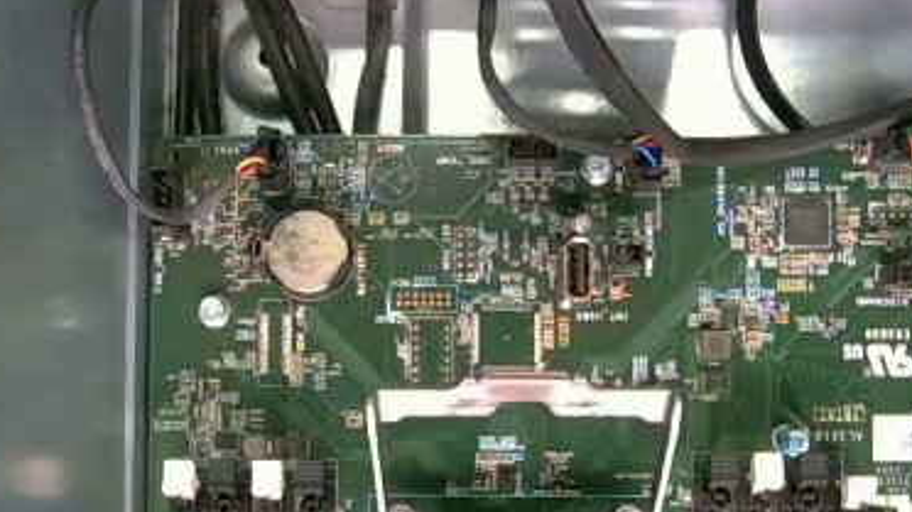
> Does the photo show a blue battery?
no
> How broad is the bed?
The camera can't see the bed from here.
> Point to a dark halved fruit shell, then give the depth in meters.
I don't see the dark halved fruit shell anywhere in the frame.
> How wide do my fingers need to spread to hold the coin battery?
0.021 m
